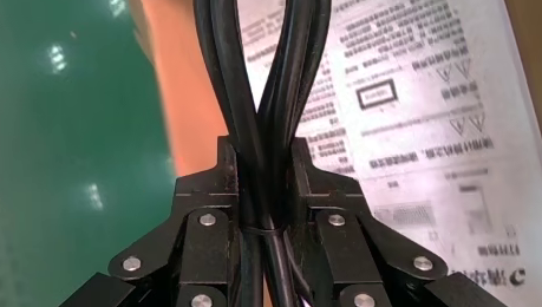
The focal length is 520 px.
Depth to the spot at pixel (510,252), please. Use millimetres. Just the number. 218
I need the depth offset of the white leaflet seen at (429,90) relative to the spot at pixel (351,282), please. Use millimetres. Just the number. 130
How far do you reckon the spot at pixel (441,39) is from the spot at pixel (419,301), in millimetres? Just the number. 147
